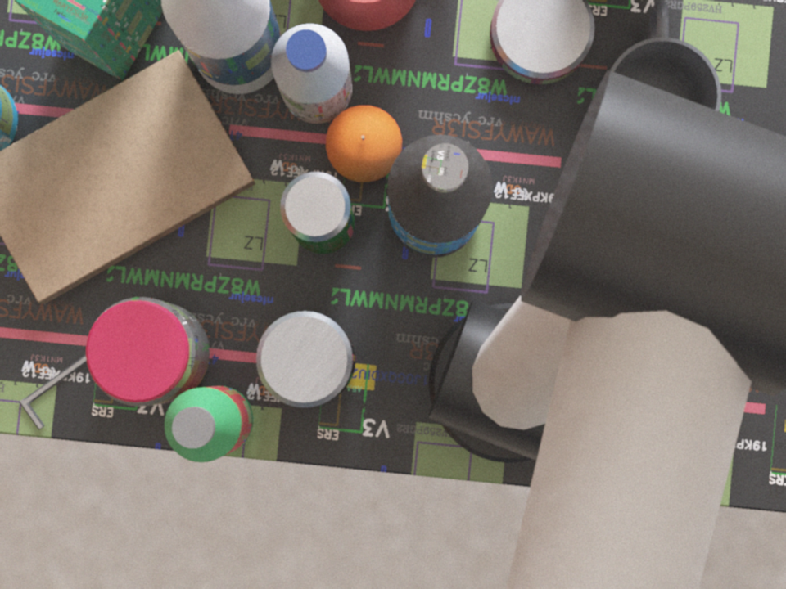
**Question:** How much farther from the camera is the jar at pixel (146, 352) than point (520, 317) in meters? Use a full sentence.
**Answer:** How much farther the jar at pixel (146, 352) is than point (520, 317) from the camera: 0.32 m.

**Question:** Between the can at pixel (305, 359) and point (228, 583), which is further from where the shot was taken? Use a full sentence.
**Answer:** Of point (228, 583) and the can at pixel (305, 359), the more distant from the viewpoint is point (228, 583).

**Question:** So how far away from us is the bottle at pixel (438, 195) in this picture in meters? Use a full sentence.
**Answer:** The camera sees the bottle at pixel (438, 195) at a depth of 1.06 m.

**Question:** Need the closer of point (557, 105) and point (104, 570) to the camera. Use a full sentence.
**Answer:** The nearer to the camera, of point (557, 105) and point (104, 570), is point (557, 105).

